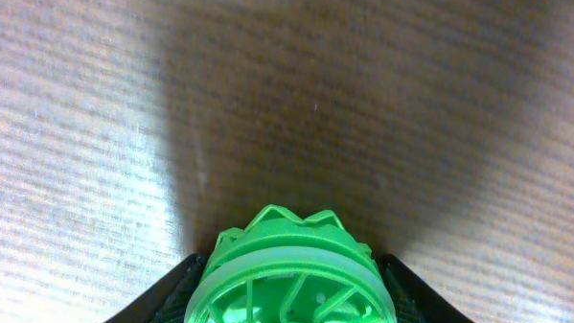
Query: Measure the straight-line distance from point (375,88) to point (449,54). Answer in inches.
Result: Somewhere around 0.7 in.
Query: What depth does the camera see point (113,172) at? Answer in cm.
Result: Around 8.6 cm.
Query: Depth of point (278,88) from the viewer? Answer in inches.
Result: Estimated at 3.0 in.
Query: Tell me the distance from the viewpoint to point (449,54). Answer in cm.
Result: Around 7.3 cm.
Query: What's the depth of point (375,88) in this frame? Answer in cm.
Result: 7.6 cm from the camera.
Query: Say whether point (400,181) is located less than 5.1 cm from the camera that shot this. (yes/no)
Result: No.
